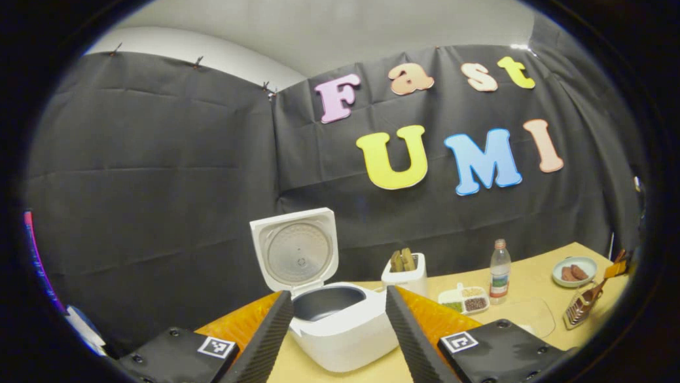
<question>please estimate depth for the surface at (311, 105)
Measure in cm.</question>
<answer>125.8 cm</answer>
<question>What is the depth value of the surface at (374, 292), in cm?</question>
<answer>50.6 cm</answer>
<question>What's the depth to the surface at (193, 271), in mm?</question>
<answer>678 mm</answer>
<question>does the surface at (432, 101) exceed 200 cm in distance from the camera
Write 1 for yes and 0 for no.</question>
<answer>0</answer>
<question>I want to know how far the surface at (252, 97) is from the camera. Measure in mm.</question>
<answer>1246 mm</answer>
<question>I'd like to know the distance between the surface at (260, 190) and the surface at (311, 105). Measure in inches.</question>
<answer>27.5 in</answer>
